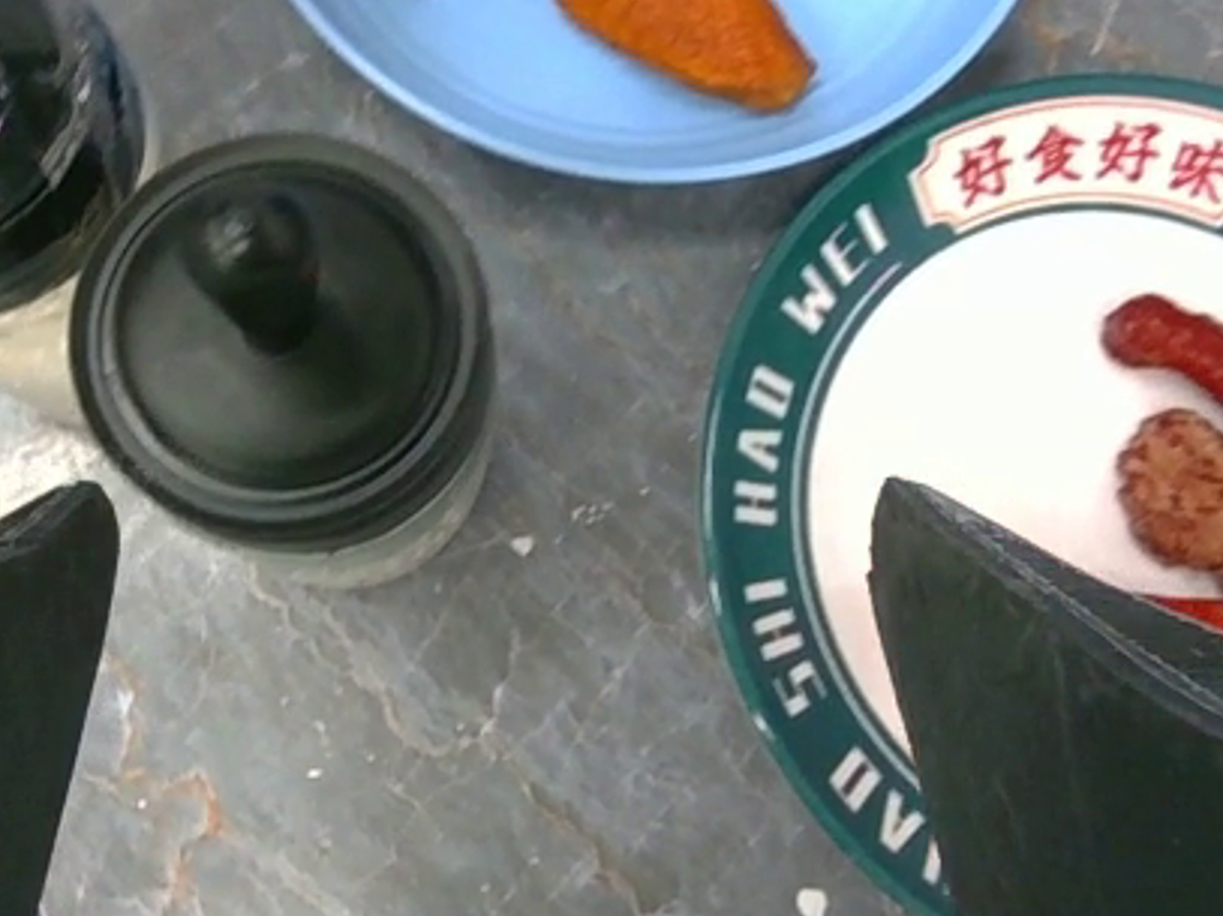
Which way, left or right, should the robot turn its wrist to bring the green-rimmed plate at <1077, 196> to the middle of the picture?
right

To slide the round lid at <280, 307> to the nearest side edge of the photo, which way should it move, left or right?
left

